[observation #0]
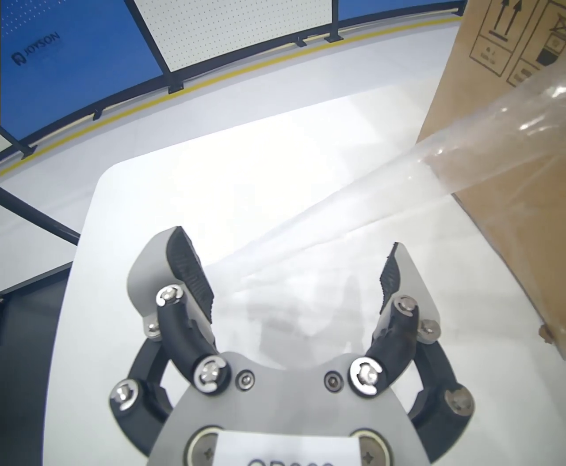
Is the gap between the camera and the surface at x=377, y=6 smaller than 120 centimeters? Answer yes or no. No
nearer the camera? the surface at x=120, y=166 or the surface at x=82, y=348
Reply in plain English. Looks like the surface at x=82, y=348.
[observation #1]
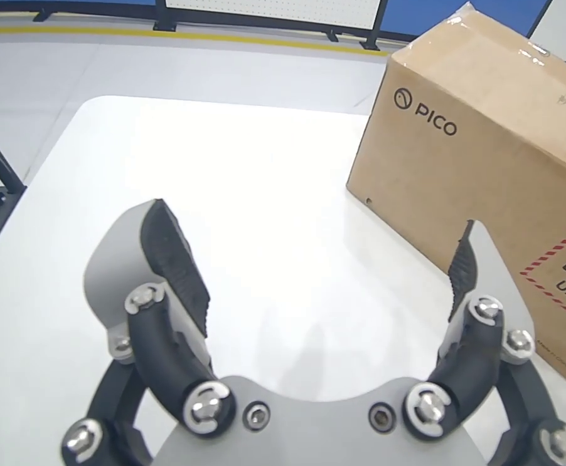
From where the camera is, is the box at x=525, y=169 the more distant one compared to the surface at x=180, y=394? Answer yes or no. Yes
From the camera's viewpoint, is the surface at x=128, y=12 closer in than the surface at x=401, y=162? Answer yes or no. No
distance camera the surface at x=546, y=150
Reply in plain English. I'd estimate 17.4 centimeters.
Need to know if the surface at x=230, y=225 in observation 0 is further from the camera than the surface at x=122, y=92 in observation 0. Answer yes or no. No
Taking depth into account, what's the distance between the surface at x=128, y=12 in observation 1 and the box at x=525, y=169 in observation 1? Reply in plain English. approx 241.9 centimeters
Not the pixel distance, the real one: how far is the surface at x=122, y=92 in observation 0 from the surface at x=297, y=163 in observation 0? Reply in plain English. Around 224.7 centimeters.
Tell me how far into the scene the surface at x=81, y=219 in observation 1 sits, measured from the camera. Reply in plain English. The camera is 30.8 centimeters from the surface at x=81, y=219 in observation 1.
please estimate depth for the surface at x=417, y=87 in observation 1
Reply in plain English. The camera is 21.7 centimeters from the surface at x=417, y=87 in observation 1.
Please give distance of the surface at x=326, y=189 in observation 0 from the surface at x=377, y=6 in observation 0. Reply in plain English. About 262.9 centimeters apart.
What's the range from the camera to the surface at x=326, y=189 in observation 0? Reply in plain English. 23.4 centimeters from the camera.
